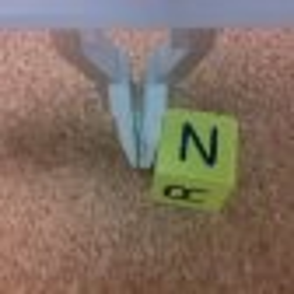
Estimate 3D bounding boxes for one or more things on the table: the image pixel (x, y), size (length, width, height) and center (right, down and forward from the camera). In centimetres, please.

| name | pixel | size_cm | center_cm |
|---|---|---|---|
| yellow-green letter cube | [194, 166] | [3.3, 3.1, 3.9] | [2.1, 0.8, 17.0] |

